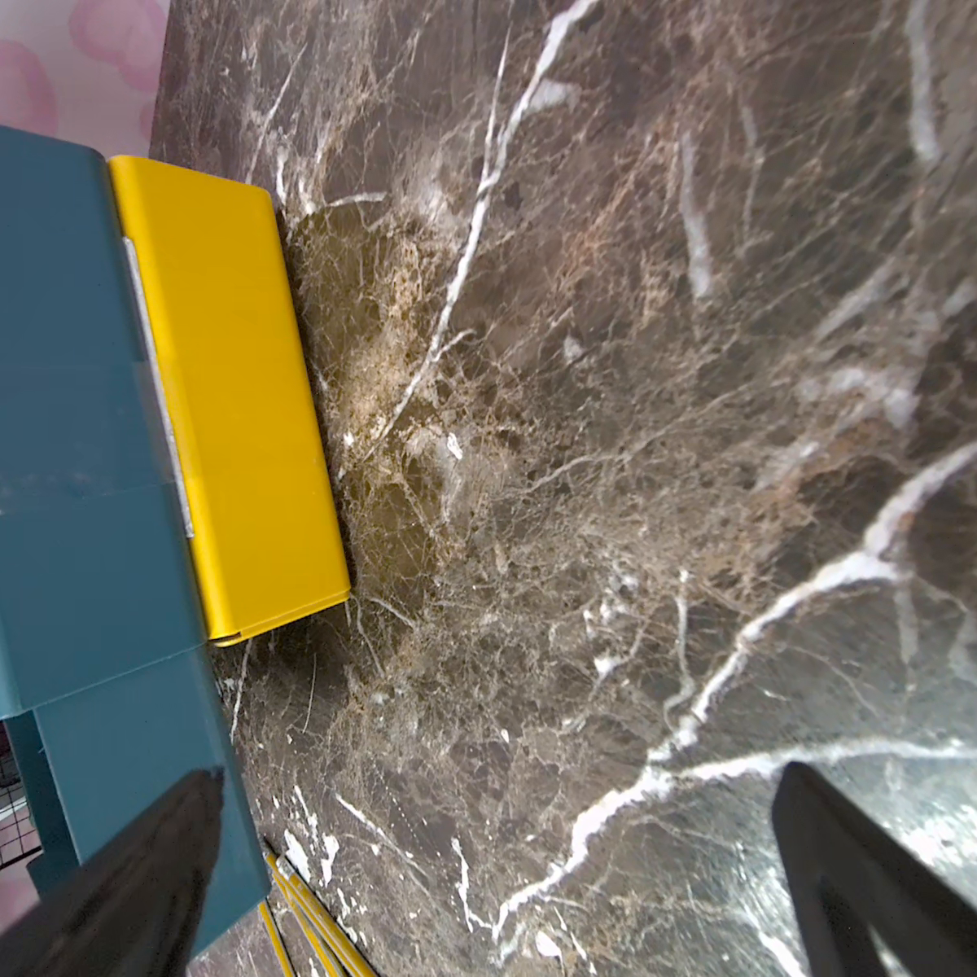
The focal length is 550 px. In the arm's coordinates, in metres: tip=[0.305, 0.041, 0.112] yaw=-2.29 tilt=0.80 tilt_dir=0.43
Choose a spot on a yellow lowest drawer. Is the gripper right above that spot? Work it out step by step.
Yellow lowest drawer: pixel (201, 232)
Where the gripper would land: (716, 624)
Error right in the image ≈ -0.227 m
Error up in the image ≈ 0.135 m
Image right, in the arm's axes = (cos(yaw), sin(yaw)) = (cos(-2.29), sin(-2.29)) = (-0.659, -0.752)
Image up, in the arm's axes = (-sin(yaw), cos(yaw)) = (0.752, -0.659)
Move = error right × image right + error up × image up = -0.227 × (-0.659, -0.752) + 0.135 × (0.752, -0.659) = (0.251, 0.082) m
Goal = tip + move = (0.305, 0.041) + (0.251, 0.082) = (0.556, 0.123) m
Length of the move = √(0.251² + 0.082²) = 0.264 m
Lined up (within 0.02 m)? 0.264 ≥ 0.02, so no
